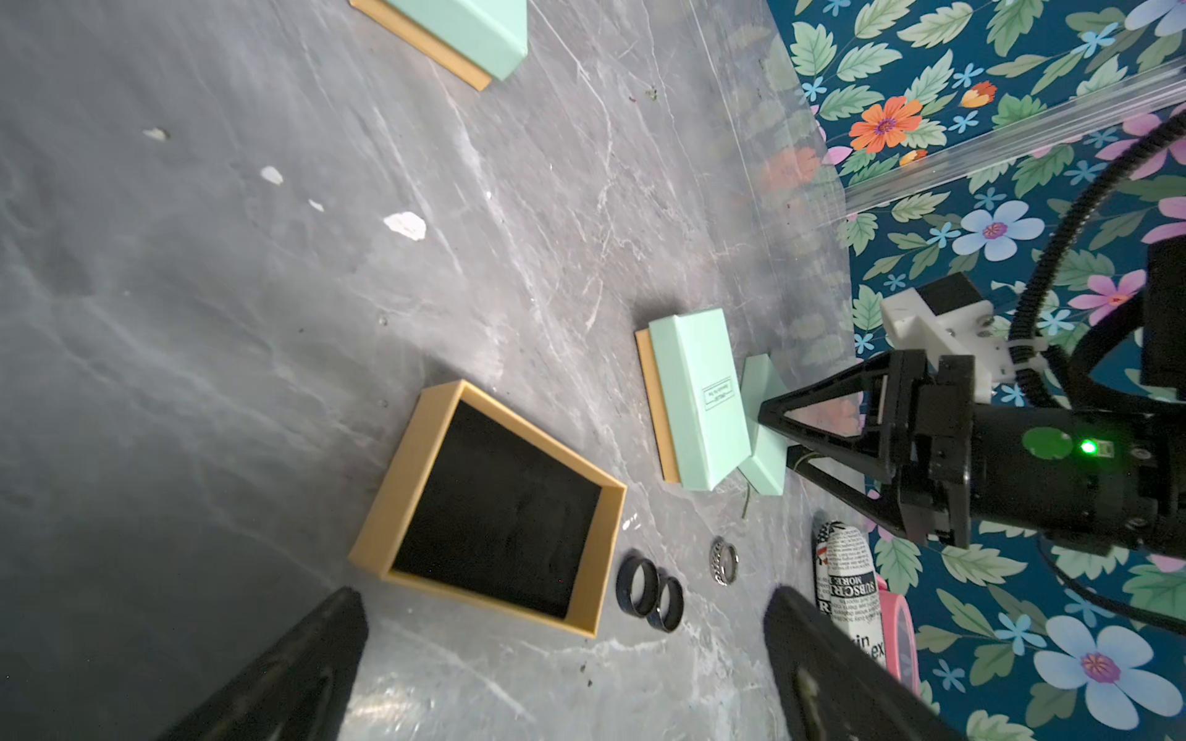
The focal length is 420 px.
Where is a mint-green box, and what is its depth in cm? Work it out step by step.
Location: (689, 338)
Edges: (685, 315), (720, 482)
Span in pixels = sqrt((720 - 685)**2 + (482 - 315)**2) = 171 px
Physical span ~ 7.7 cm
Distance from the camera = focal length * physical span / span in pixels = 420 * 7.7 / 171 = 18.9 cm
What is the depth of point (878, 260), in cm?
67.0
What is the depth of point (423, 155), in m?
0.14
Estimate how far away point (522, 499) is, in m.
0.14
